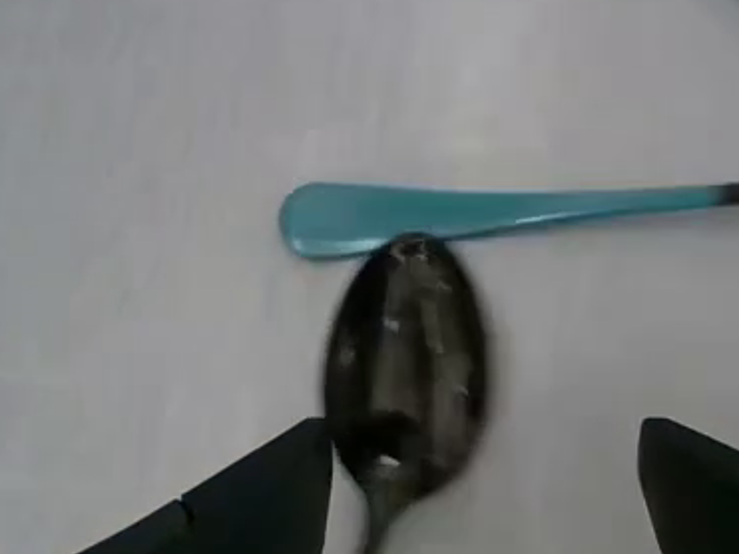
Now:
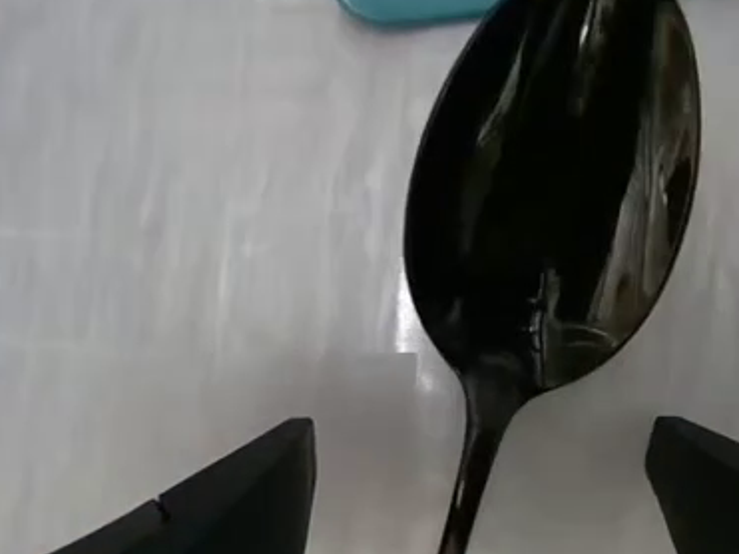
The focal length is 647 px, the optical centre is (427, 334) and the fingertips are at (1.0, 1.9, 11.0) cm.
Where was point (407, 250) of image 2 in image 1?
[321, 392]
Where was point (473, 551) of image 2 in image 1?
out of view
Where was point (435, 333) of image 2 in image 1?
[343, 457]
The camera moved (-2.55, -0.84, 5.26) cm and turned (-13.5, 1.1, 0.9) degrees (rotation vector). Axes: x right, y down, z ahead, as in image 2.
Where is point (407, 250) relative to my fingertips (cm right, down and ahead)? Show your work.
Same point in image 1: (321, 392)
Lens distortion: small
With the camera's turn undone = (321, 392) rotated by (13.5, -1.1, -0.9) degrees = (307, 240)
Disparity in x = 307 − 407 = -100 px
Pixels from centre = 307 − 427 = -120 px
Depth = (focal length × move right − pixels from centre × move ahead) / disparity = (647 × (-2.55) − (-120) × 5.26) / (-100) = (-1649.85 − (-631.2)) / (-100) = -1018.65 / (-100) = 10.2 cm
Right of the camera = (x − centre x) × depth / focal length = (407 − 427) × 10.2 / 647 = -0.3 cm
Down from the camera = (y − centre y) × depth / focal length = (250 − 334) × 10.2 / 647 = -1.3 cm
From the fingertips = (right, down, depth) − fingertips = (-0.3, -1.3, 10.2) − (1.0, 1.9, 11.0) = (-1.3, -3.2, -0.8) cm
Between the fingers? no
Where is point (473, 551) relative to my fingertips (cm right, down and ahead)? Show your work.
Same point in image 1: out of view, so can't triangulate
Estimated depth ≈ 10.5 cm
Right of the camera = (x − centre x) × depth / focal length = (473 − 427) × 10.5 / 647 = 0.7 cm
Down from the camera = (y − centre y) × depth / focal length = (551 − 334) × 10.5 / 647 = 3.5 cm
From the fingertips = (right, down, depth) − fingertips = (0.7, 3.5, 10.5) − (1.0, 1.9, 11.0) = (-0.3, 1.6, -0.5) cm
Between the fingers? maybe
